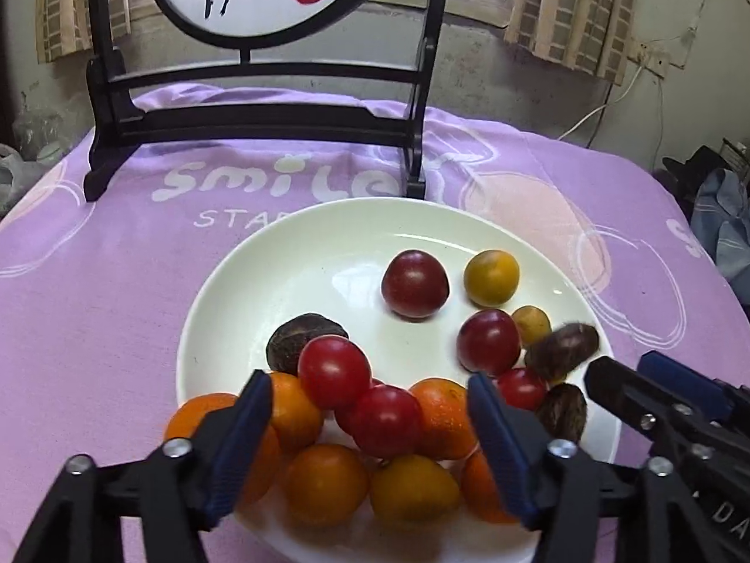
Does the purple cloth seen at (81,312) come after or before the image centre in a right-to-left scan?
After
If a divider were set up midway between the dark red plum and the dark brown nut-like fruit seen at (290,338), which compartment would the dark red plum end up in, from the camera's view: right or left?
Right
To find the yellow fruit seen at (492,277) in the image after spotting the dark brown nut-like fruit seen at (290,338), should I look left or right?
Right
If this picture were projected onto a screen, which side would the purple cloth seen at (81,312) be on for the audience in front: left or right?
Left
